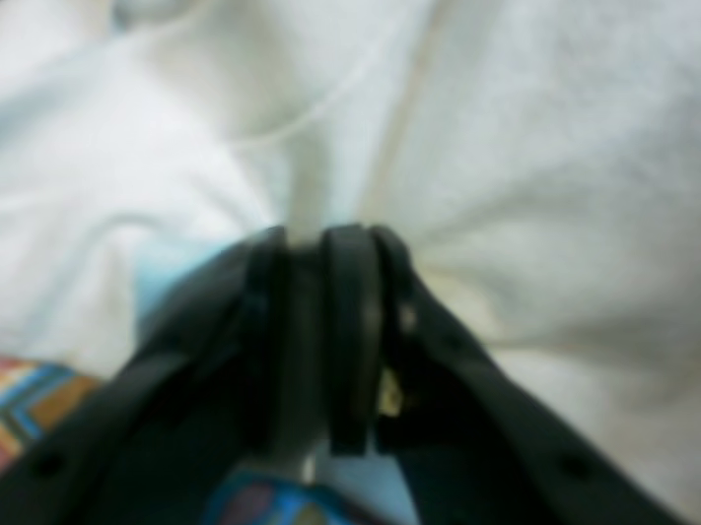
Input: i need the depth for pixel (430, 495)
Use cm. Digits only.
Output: 8.4
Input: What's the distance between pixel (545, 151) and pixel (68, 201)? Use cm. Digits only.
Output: 11.4
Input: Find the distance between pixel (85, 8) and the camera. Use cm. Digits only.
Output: 11.7
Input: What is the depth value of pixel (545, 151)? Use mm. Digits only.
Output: 140
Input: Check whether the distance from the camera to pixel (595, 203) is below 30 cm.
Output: Yep
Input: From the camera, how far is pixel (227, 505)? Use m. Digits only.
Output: 0.123
